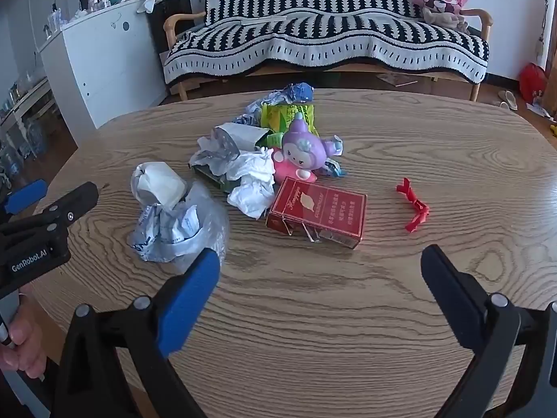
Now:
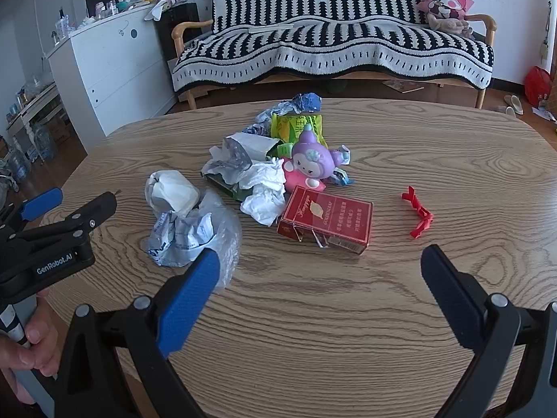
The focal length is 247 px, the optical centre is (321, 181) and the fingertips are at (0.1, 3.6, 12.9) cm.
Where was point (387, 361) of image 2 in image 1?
[383, 361]
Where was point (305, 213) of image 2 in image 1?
[295, 205]
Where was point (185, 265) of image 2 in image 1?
[171, 260]
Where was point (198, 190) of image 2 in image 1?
[185, 182]
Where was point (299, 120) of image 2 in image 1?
[289, 109]
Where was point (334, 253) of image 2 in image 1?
[326, 248]
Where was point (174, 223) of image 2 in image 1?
[159, 216]
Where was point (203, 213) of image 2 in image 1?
[189, 205]
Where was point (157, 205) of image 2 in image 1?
[143, 198]
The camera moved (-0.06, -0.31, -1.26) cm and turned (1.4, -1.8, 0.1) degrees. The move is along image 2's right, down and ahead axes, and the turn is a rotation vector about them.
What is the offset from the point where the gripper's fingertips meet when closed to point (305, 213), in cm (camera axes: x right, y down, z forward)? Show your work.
In image 1: (295, 205)
Lens distortion: small
Without the rotation = (295, 205) rotated by (-1.4, 1.8, -0.1) degrees = (303, 211)
Parallax in x = 303 − 305 = -2 px, too small to triangulate
Depth by eye ≈ 24.1 cm
Right of the camera = (x − centre x) × depth ÷ focal length = (305 − 321) × 24.1 ÷ 247 = -1.6 cm
Down from the camera = (y − centre y) × depth ÷ focal length = (213 − 181) × 24.1 ÷ 247 = 3.1 cm
From the fingertips = (right, down, depth) − fingertips = (-1.6, 3.1, 24.1) − (0.1, 3.6, 12.9) = (-1.7, -0.5, 11.2) cm
If I closed now, would that point be between the fingertips? no
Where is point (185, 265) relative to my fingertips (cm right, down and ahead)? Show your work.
In image 1: (171, 260)
Lens distortion: too large to triangulate
Depth by eye ≈ 22.9 cm
Right of the camera ≈ -14.8 cm
Down from the camera ≈ 9.1 cm
From the fingertips = (right, down, depth) − fingertips = (-14.8, 9.1, 22.9) − (0.1, 3.6, 12.9) = (-14.9, 5.5, 10.0) cm
If I closed now, would that point be between the fingertips? no
